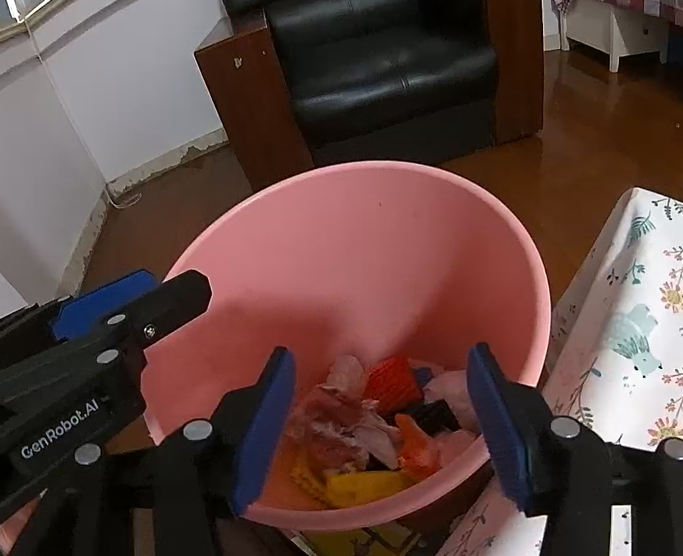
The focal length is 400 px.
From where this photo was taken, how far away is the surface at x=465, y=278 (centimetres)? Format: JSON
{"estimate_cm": 25.6}
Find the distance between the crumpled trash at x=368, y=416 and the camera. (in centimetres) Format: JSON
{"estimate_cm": 30.1}
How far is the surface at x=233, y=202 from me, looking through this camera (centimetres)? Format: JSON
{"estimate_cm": 128.1}
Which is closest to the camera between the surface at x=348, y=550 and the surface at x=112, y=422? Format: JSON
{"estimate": "surface at x=112, y=422"}
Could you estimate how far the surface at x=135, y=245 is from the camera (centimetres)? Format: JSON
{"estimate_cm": 130.3}
